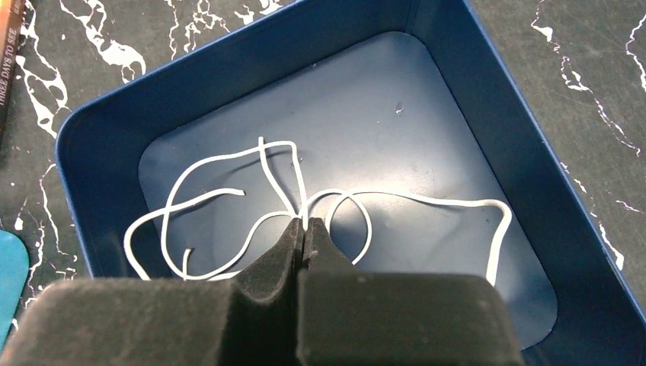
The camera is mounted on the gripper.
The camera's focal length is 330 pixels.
### The surface at column 601, row 258 and the surface at column 286, row 271: distance?
11.2 cm

### So how far away from us is the surface at column 601, row 258 in this picture?
11.6 cm

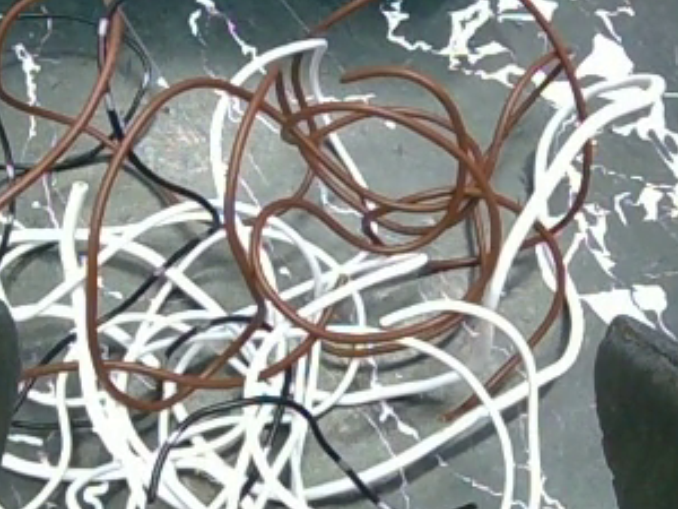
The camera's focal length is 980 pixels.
### The surface at column 430, row 367 and the surface at column 509, row 453: distance?
3.0 cm

### So how far away from us is the surface at column 161, row 329 in this picture?
22.7 cm

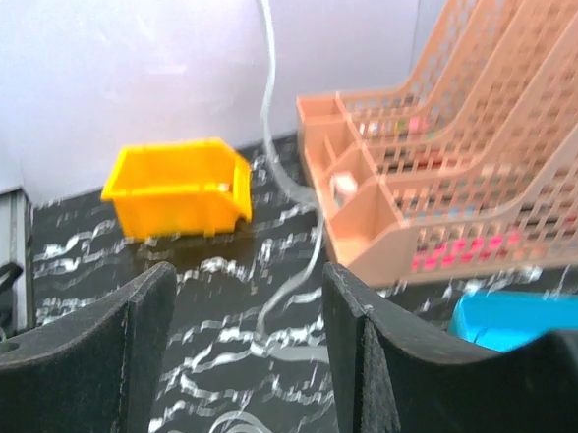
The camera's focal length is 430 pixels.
### The surface at column 218, row 295 and the surface at column 454, row 283: distance?
26.5 cm

### So how far away from us is the surface at column 218, row 295 in this picture?
47.9 cm

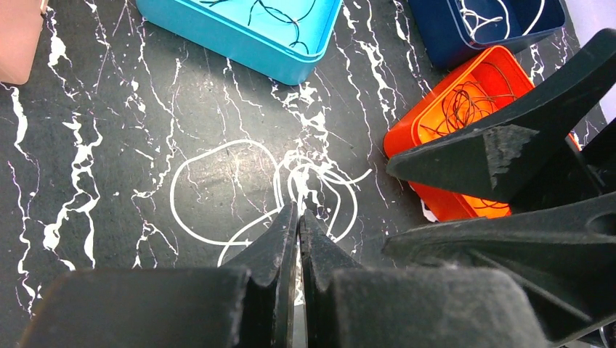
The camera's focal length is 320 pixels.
### The surface at column 161, row 259 and the surface at column 424, row 177: distance?
22.8 cm

### So how far away from us is the surface at column 281, row 225 in this picture?
11.5 cm

